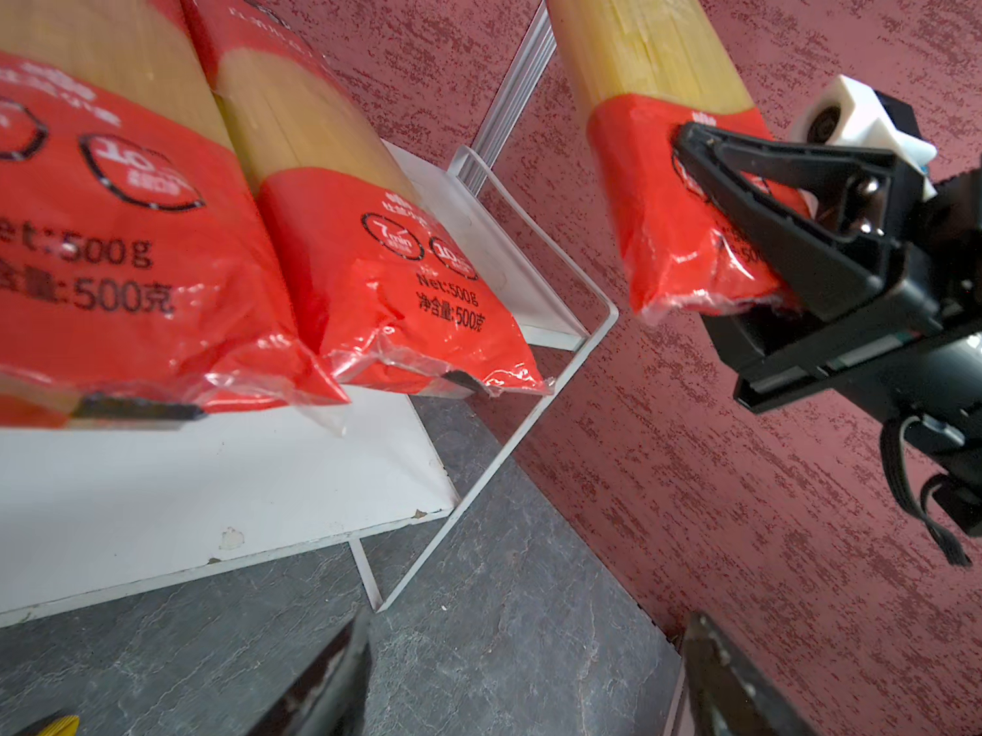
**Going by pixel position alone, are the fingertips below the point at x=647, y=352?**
Yes

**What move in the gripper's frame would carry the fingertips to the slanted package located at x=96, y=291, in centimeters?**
Left by 7 centimeters, up by 7 centimeters, forward by 1 centimeter

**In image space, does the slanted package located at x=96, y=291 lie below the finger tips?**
No

